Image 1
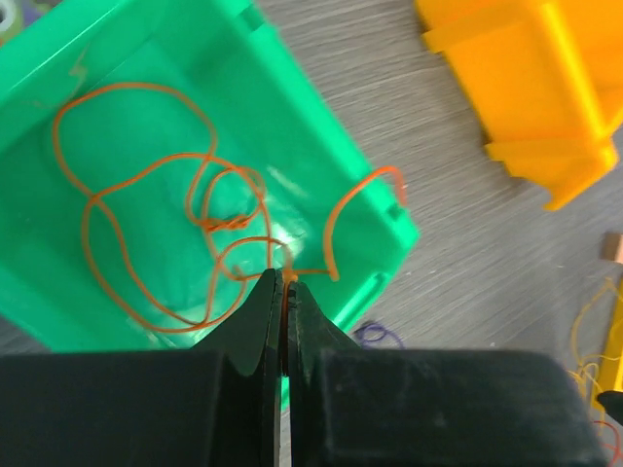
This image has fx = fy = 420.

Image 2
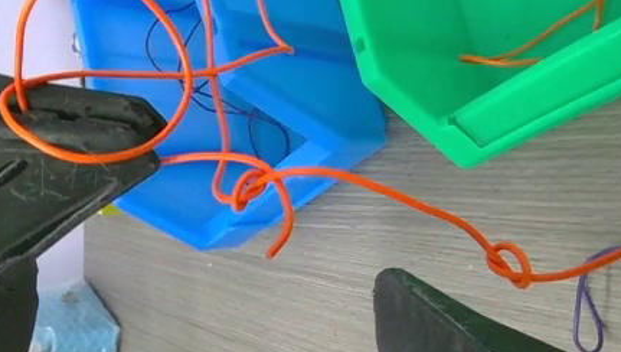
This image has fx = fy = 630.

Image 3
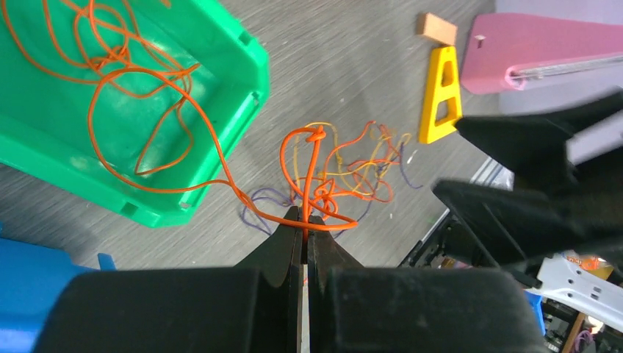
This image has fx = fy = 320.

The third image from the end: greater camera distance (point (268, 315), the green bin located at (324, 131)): the green bin located at (324, 131)
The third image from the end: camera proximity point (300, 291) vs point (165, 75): point (300, 291)
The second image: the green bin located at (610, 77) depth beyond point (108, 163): 9 cm
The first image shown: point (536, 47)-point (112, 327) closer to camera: point (112, 327)
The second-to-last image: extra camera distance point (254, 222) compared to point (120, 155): 24 cm
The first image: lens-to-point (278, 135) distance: 18 cm
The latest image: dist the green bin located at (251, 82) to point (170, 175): 9 cm
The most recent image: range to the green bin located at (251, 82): 22 cm
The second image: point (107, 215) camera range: 65 cm
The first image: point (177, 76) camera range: 20 cm
